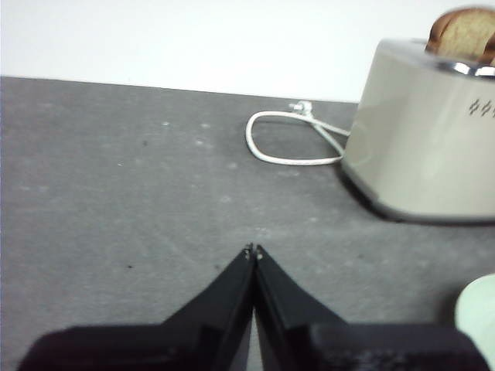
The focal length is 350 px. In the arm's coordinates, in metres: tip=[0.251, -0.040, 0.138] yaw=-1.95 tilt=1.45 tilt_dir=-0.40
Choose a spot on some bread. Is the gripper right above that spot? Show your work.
Bread: pixel (464, 35)
Going straight down, the gripper lands: below the picture
Error right in the picture ~ 0.230 m
Error up in the picture ~ 0.332 m
Picture right, in the arm's axes = (cos(yaw), sin(yaw)) = (cos(-1.95), sin(-1.95)) = (-0.370, -0.929)
Picture up, in the arm's axes = (-sin(yaw), cos(yaw)) = (0.929, -0.370)
Move = error right * picture right + error up * picture up = 0.230 * (-0.370, -0.929) + 0.332 * (0.929, -0.370) = (0.223, -0.337) m
Target = tip + move = (0.251, -0.040) + (0.223, -0.337) = (0.474, -0.377) m
Length of the move = sqrt(0.223**2 + (-0.337)**2) = 0.404 m
Lined up (within 0.02 m)? 0.404 >= 0.02, so no
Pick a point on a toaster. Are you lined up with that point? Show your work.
Toaster: pixel (421, 131)
Going straight down, the gripper lands: below the picture
Error right in the picture ~ 0.171 m
Error up in the picture ~ 0.233 m
Picture right, in the arm's axes = (cos(yaw), sin(yaw)) = (cos(-1.95), sin(-1.95)) = (-0.370, -0.929)
Picture up, in the arm's axes = (-sin(yaw), cos(yaw)) = (0.929, -0.370)
Move = error right * picture right + error up * picture up = 0.171 * (-0.370, -0.929) + 0.233 * (0.929, -0.370) = (0.153, -0.245) m
Target = tip + move = (0.251, -0.040) + (0.153, -0.245) = (0.404, -0.285) m
Length of the move = sqrt(0.153**2 + (-0.245)**2) = 0.289 m
Lined up (within 0.02 m)? 0.289 >= 0.02, so no
